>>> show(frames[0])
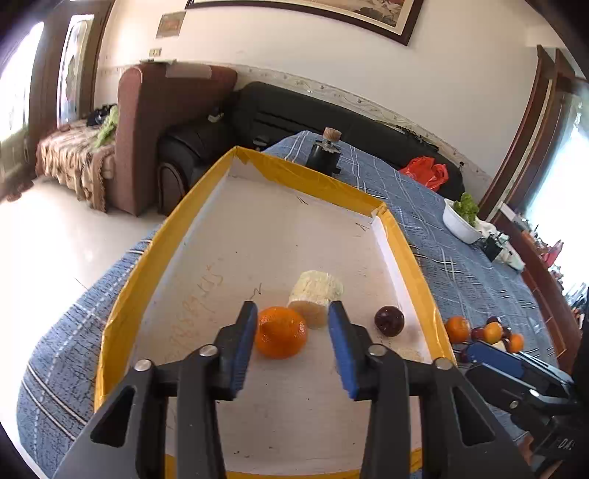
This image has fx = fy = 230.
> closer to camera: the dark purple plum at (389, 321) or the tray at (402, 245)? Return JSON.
{"result": "dark purple plum"}
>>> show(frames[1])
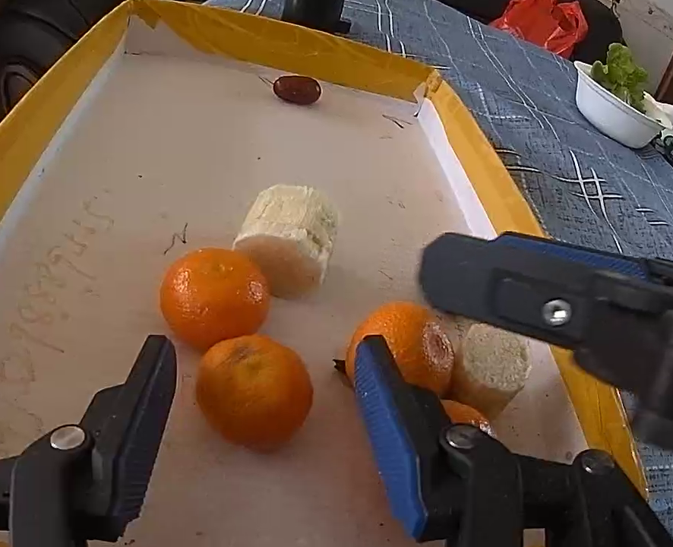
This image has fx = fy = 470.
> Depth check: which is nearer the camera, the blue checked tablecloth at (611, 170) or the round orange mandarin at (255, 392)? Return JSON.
{"result": "round orange mandarin"}
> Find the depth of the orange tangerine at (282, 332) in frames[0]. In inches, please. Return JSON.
{"result_in": 5.0}
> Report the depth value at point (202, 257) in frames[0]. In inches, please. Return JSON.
{"result_in": 6.9}
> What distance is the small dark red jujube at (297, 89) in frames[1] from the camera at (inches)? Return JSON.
{"result_in": 11.1}
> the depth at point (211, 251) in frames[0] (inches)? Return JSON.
{"result_in": 7.3}
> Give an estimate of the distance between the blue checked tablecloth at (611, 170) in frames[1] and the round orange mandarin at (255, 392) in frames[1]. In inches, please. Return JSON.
{"result_in": 16.8}
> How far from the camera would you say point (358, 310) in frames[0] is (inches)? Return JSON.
{"result_in": 7.7}
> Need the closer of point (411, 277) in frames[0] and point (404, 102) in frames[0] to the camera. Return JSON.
{"result": "point (411, 277) in frames[0]"}
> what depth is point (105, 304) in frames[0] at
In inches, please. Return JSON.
{"result_in": 4.4}
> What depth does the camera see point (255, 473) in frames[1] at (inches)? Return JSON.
{"result_in": 5.1}
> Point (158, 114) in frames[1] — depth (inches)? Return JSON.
{"result_in": 9.2}
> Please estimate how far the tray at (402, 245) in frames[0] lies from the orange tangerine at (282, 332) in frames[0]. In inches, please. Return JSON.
{"result_in": 7.5}
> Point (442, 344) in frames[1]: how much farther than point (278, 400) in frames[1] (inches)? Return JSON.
{"result_in": 1.3}
